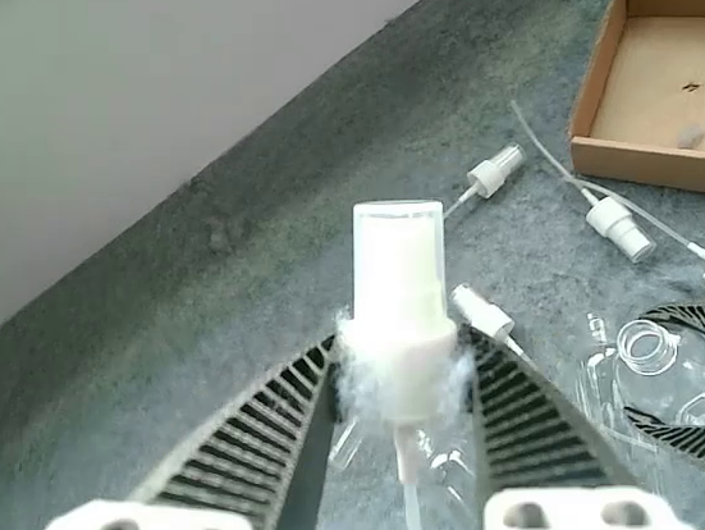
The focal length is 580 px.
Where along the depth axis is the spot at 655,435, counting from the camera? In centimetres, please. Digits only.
24.1
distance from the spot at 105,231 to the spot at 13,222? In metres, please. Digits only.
0.075
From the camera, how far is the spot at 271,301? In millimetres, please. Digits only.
460
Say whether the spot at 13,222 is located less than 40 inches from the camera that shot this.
yes
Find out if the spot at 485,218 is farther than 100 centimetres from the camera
no
